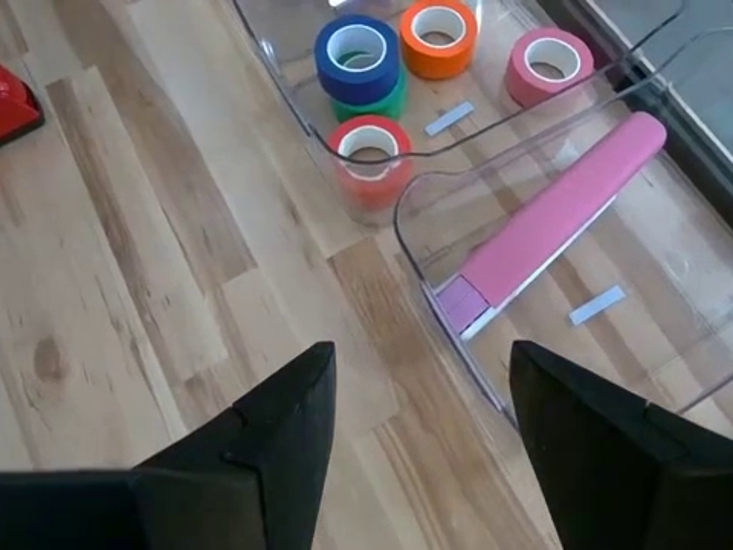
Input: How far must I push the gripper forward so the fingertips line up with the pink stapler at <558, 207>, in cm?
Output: 19.2
